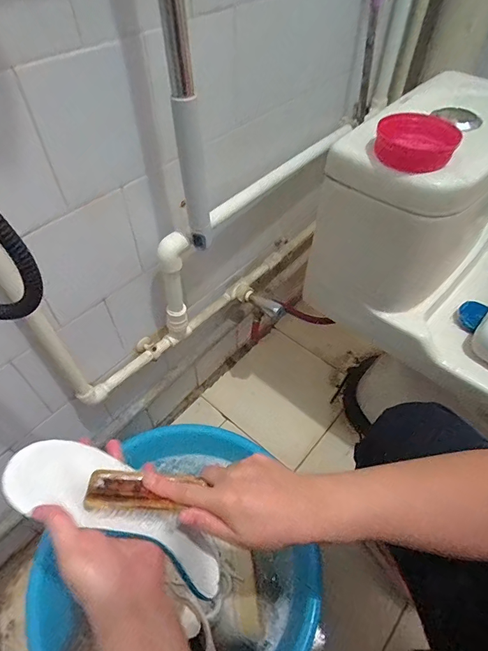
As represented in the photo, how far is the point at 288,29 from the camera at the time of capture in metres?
0.762

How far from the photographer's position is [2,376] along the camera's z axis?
0.514 metres

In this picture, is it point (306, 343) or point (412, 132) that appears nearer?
point (412, 132)

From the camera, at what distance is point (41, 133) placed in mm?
399

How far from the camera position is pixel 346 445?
89.8 centimetres

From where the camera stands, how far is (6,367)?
513 mm

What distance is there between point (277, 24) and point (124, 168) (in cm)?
52.9

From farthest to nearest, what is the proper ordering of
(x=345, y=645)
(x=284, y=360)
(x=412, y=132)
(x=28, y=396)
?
(x=284, y=360), (x=345, y=645), (x=28, y=396), (x=412, y=132)

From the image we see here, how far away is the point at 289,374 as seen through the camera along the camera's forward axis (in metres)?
1.035

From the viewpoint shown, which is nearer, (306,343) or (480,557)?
(480,557)

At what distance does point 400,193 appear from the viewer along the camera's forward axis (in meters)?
0.469

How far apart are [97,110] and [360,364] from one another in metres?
0.848

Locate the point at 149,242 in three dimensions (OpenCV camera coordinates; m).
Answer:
(-0.144, -0.125, 0.586)

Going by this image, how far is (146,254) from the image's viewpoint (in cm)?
59.2

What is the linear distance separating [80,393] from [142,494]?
299 millimetres

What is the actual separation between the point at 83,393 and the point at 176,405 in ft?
1.216

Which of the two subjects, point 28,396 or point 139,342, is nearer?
point 28,396

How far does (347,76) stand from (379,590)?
1.008 metres

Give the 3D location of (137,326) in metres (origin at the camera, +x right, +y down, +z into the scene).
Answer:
(-0.185, 0.002, 0.670)

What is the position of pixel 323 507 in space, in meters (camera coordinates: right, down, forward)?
(0.070, 0.161, 0.340)

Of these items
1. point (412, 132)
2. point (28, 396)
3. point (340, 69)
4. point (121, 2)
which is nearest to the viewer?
point (121, 2)

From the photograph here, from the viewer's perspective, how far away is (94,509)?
13.47 inches

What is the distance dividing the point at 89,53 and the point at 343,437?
33.52 inches
